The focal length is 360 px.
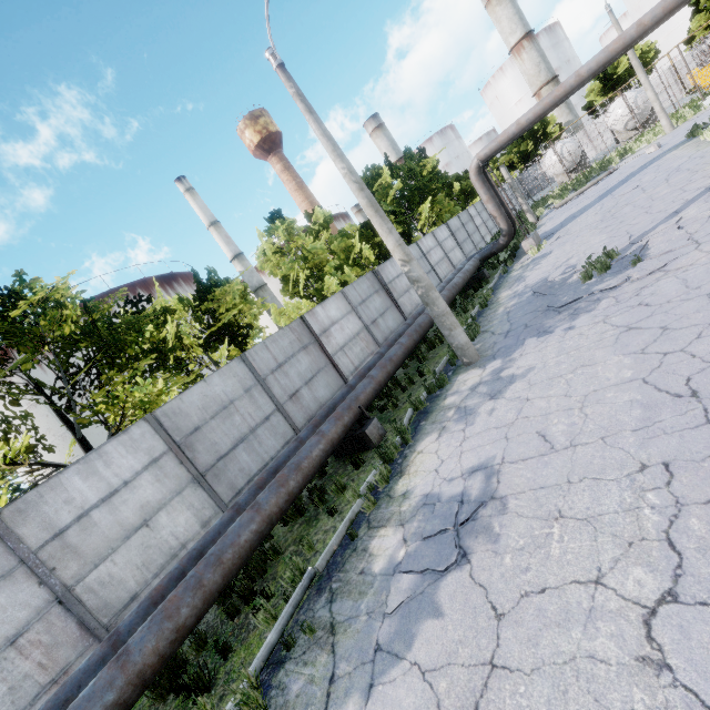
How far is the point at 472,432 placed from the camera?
254 inches

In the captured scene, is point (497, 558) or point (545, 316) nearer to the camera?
point (497, 558)

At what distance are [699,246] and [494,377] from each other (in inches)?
190

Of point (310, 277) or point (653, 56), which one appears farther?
point (653, 56)

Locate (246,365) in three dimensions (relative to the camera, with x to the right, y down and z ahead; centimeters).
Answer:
(-311, 30, 1021)

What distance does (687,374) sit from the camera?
177 inches

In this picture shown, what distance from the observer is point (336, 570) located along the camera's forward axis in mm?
5406

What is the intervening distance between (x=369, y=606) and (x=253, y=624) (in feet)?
7.70

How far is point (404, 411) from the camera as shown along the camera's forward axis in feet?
30.9

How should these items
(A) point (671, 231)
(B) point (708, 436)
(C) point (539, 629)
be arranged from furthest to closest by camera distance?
1. (A) point (671, 231)
2. (B) point (708, 436)
3. (C) point (539, 629)

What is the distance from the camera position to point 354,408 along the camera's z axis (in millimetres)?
8406

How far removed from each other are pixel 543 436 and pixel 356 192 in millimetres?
6813

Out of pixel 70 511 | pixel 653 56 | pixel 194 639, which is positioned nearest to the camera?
pixel 194 639

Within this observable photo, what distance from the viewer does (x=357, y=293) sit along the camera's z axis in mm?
15328

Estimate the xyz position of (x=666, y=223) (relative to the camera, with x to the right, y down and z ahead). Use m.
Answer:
(8.26, -3.49, 9.42)

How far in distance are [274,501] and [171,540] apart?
316 centimetres

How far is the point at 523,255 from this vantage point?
704 inches

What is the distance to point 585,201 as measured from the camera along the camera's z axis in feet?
67.4

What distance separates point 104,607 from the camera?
21.5 feet

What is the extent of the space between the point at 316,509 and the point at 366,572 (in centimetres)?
281

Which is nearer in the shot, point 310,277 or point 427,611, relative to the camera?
point 427,611

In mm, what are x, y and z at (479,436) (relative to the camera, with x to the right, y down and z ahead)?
(2171, 1418, 6176)

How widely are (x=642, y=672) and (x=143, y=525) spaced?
8.17 metres
